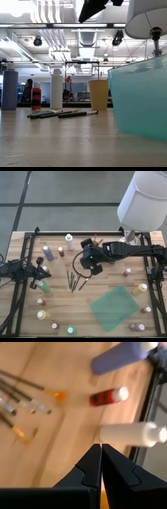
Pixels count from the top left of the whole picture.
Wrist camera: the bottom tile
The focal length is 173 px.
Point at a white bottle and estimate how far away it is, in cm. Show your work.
Location: (134, 433)
Opposite edges: (133, 423), (133, 445)
Size in the image = 445 - 423 = 22 px
Physical size ≈ 4.7 cm
Distance = focal length · physical size / size in the image = 173 · 4.7 / 22 = 37.0 cm
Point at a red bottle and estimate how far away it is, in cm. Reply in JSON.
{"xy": [108, 397], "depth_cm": 37.0}
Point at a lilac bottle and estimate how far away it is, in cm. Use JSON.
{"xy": [124, 354], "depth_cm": 34.8}
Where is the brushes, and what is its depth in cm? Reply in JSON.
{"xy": [0, 401], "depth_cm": 31.0}
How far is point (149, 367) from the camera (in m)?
0.573
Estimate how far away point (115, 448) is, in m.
0.469
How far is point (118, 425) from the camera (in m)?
0.395
